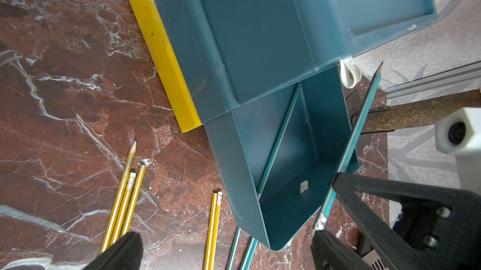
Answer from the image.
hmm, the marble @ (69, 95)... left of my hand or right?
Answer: Left, no doubt.
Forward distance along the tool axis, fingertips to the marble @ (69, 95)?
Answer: 5.6 inches forward.
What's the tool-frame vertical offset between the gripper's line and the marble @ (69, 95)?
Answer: Estimate: 1.5 inches up.
